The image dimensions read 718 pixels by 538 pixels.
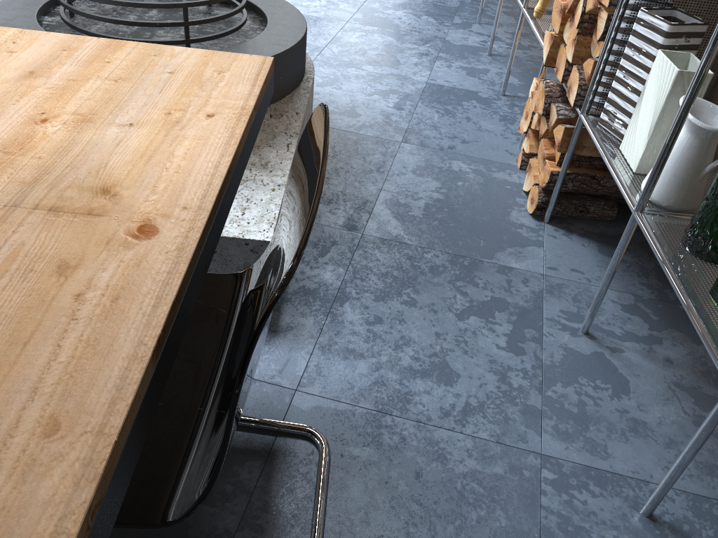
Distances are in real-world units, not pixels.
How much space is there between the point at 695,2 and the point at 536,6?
1046 millimetres

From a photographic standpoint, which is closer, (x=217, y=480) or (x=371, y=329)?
(x=217, y=480)

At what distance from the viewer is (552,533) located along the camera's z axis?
1300mm

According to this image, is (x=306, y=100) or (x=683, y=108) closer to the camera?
(x=683, y=108)

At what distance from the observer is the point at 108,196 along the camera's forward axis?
0.83 m

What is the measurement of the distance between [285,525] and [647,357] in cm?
111

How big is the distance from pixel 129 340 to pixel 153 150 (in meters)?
0.40

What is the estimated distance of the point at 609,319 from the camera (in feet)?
6.07

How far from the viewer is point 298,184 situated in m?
0.87

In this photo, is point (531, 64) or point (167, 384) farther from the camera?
point (531, 64)

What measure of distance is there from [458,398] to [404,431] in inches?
7.1

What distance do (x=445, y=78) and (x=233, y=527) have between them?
257cm

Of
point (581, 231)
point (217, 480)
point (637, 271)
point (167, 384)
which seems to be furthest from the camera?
point (581, 231)

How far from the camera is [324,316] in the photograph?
1.74m

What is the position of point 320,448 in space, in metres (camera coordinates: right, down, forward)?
(-0.08, 0.40, 1.38)

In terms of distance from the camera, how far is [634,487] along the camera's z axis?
1405mm

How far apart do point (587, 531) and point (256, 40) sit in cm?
182

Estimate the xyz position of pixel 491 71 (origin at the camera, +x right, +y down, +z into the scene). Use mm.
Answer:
(714, -1063, 3358)

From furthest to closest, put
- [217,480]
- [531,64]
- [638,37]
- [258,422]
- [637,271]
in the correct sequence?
1. [531,64]
2. [637,271]
3. [638,37]
4. [258,422]
5. [217,480]

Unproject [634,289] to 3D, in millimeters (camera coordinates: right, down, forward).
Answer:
(875, 70, 1978)

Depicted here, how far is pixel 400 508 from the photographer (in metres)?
1.31

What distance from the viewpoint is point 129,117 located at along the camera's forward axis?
101 cm

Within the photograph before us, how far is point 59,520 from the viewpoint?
486 mm
